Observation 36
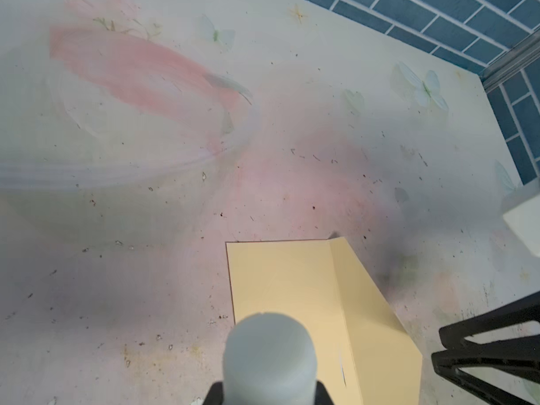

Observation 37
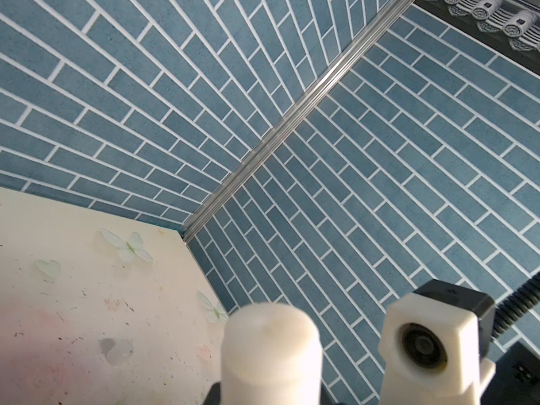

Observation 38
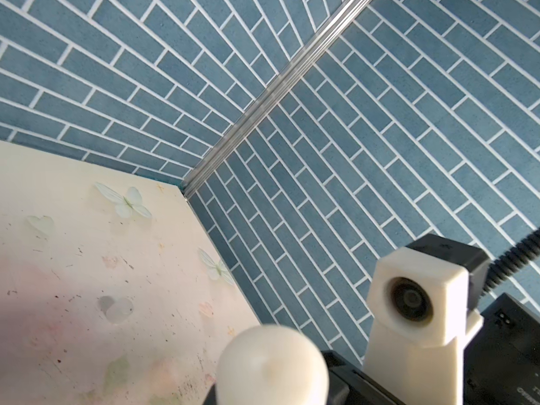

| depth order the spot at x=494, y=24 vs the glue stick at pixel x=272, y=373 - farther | spot at x=494, y=24 |
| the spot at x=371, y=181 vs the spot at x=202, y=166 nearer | spot at x=371, y=181 |
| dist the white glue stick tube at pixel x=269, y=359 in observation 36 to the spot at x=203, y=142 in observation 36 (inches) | 9 |
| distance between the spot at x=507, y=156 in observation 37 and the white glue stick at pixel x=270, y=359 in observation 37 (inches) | 29 |
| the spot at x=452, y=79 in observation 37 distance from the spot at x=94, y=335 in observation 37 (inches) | 33 |
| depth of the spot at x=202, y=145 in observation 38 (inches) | 31 |
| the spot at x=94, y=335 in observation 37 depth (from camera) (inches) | 16 |
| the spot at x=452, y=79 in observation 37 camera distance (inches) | 27 |
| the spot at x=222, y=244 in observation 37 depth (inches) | 33 |
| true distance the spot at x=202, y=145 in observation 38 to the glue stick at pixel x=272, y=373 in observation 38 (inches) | 30 |
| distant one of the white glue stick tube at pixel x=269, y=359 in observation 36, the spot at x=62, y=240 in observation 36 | spot at x=62, y=240 in observation 36 |
